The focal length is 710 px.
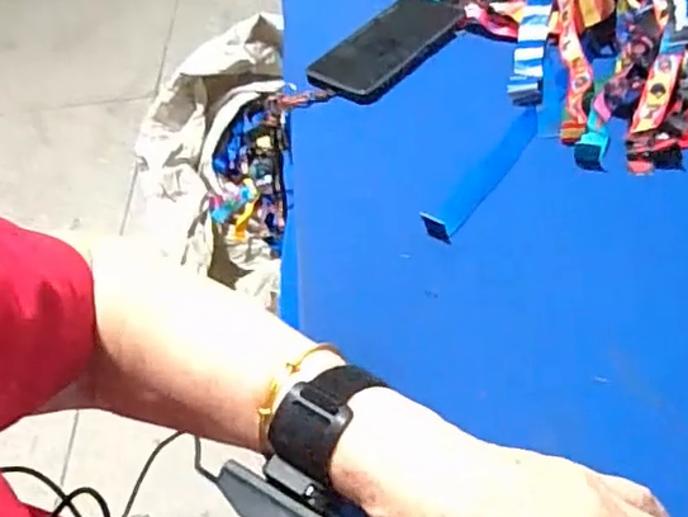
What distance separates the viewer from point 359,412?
0.32 meters

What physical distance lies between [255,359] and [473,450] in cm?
11.5

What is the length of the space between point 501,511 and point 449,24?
0.53 m

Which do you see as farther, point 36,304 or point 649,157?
point 649,157

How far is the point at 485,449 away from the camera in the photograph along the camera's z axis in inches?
12.65

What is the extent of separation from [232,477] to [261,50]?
109.3 centimetres

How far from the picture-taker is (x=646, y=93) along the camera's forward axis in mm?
572

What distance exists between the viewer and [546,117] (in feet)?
1.95

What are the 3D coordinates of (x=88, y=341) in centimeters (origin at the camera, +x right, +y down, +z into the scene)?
(-12.5, 4.1, 35.5)

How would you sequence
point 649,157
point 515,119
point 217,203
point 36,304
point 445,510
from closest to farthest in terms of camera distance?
point 445,510, point 36,304, point 649,157, point 515,119, point 217,203

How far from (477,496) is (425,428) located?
0.136 ft

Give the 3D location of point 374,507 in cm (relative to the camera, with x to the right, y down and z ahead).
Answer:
(1.3, 11.0, 30.4)

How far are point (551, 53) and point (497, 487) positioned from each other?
18.03 inches

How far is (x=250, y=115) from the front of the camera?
132.6 centimetres

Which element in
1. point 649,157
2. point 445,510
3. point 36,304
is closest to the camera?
point 445,510

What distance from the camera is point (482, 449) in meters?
0.32

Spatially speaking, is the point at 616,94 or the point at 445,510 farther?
the point at 616,94

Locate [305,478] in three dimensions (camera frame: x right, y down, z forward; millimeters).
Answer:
(-18, 105, 332)

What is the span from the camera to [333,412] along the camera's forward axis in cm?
32.0

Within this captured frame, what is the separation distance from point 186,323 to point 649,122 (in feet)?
1.32

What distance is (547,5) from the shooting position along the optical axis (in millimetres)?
680

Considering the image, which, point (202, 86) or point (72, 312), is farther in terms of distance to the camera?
point (202, 86)

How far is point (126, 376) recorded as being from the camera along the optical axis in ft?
1.19
